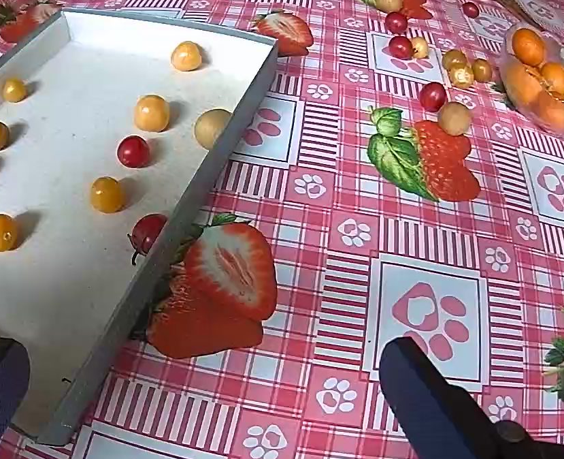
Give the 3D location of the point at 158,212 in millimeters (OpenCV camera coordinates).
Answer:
(-71, -10, 234)

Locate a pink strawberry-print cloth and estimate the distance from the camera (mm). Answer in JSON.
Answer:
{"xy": [356, 194], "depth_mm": 259}

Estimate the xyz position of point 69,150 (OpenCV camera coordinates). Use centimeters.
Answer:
(-14.2, -5.4, 25.3)

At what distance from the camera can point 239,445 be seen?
0.577ft

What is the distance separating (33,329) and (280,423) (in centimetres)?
13.6

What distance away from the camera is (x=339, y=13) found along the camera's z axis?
1.262 feet

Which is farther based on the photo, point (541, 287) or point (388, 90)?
point (388, 90)

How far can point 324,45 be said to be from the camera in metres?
0.347

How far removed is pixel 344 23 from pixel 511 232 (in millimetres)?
251

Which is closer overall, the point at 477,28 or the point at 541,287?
the point at 541,287

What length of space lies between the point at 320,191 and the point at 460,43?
0.868ft

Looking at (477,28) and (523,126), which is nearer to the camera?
(523,126)

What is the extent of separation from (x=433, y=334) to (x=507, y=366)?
0.173ft

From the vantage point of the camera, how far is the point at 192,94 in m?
0.292

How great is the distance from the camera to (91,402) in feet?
0.580

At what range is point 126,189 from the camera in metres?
0.240

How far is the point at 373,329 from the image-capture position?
21.4 centimetres

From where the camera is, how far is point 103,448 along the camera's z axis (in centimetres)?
16.6
